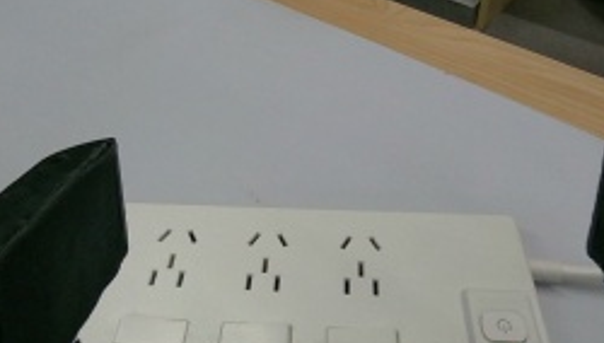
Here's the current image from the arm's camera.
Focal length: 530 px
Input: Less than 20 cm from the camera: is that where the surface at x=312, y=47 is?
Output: no
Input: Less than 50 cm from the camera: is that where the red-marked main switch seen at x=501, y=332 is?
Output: yes
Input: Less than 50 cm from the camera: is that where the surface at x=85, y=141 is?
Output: yes
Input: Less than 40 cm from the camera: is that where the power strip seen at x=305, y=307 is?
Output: yes
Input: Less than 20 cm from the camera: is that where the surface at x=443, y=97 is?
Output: no
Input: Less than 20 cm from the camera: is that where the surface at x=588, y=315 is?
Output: no
